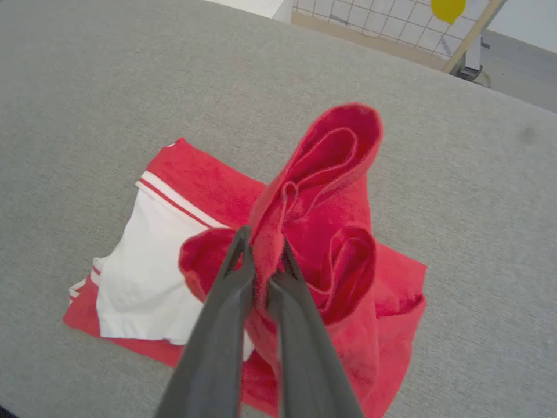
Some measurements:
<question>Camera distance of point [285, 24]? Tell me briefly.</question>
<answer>Roughly 35.7 cm.</answer>
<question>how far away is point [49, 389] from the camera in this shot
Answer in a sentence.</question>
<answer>It's about 19.7 cm away.</answer>
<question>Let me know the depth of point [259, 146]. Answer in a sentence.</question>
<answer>The depth is 27.8 cm.</answer>
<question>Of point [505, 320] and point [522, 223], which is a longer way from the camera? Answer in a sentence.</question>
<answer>I think point [522, 223].</answer>
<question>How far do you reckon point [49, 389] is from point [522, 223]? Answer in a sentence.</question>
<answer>I'd say 41.9 cm.</answer>
